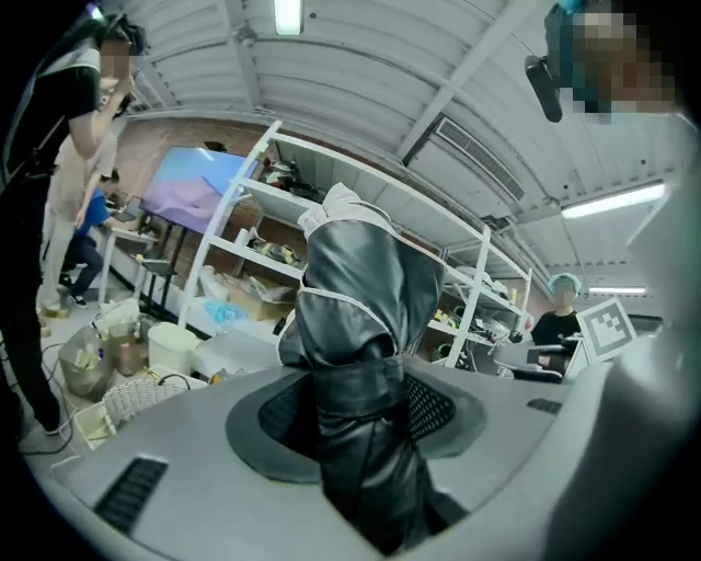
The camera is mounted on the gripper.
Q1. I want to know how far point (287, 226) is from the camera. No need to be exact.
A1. 1.5 m

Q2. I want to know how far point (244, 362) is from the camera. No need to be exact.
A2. 1.1 m

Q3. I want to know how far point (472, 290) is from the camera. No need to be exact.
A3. 1.2 m

